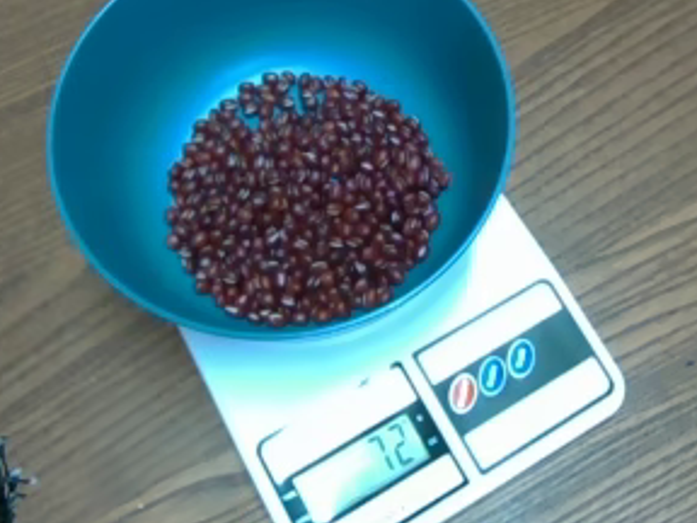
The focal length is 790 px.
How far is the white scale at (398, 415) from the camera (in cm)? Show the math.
Physical span ≈ 15.2 cm
Edge pixels: (245, 465), (574, 301)
Apparent span = √((574 - 245)² + (465 - 301)²) = 368 px
Depth = focal length · physical span / apparent span = 790 · 15.2 / 368 = 32.6 cm
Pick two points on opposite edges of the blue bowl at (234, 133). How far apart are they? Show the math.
Physical span ≈ 16.5 cm
Edge pixels: (49, 133), (514, 133)
Apparent span = 514 - 49 = 465 px
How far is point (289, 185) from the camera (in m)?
0.331
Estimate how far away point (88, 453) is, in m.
0.332
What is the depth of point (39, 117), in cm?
40.0
